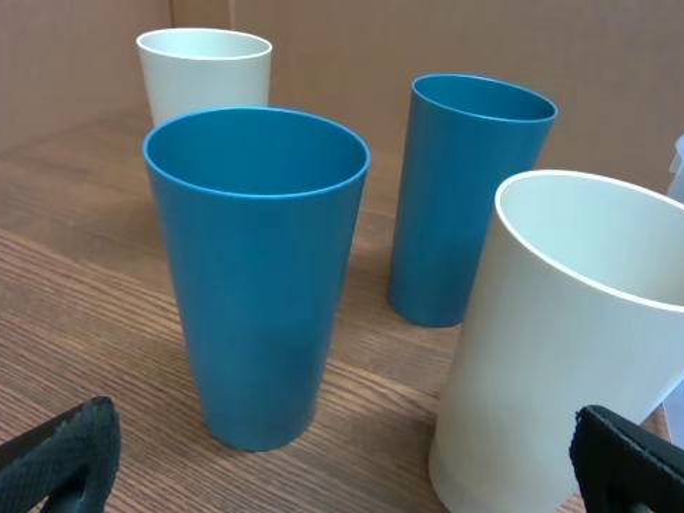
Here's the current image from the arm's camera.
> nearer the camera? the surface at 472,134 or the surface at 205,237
the surface at 205,237
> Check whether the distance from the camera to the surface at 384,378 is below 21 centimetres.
no
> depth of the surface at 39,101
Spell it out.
fifty-three centimetres
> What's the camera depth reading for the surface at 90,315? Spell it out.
thirty-three centimetres
